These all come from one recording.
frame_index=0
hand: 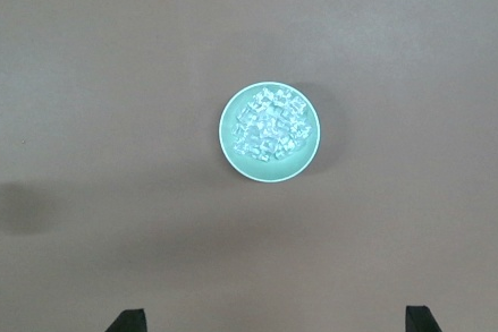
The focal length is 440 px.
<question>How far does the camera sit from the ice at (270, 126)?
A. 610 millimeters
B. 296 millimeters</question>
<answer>A.</answer>
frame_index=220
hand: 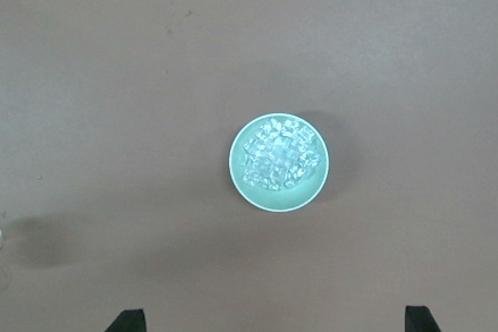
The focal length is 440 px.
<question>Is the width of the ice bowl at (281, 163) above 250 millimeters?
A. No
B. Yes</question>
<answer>A.</answer>
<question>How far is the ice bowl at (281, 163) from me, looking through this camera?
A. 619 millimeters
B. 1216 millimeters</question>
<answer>A.</answer>
